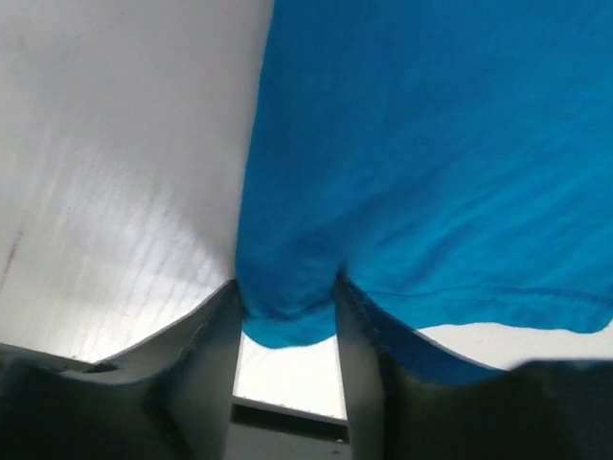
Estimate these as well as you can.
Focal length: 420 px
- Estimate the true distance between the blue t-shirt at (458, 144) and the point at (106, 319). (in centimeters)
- Best guess: 13.4 centimeters.
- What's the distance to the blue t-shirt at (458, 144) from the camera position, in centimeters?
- 12.4 centimeters or so.
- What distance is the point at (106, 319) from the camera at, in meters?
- Estimated at 0.150 meters.
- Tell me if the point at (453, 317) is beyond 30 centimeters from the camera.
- Nope.
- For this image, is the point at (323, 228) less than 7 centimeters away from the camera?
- Nope.
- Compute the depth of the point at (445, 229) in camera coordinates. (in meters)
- 0.143 meters from the camera.
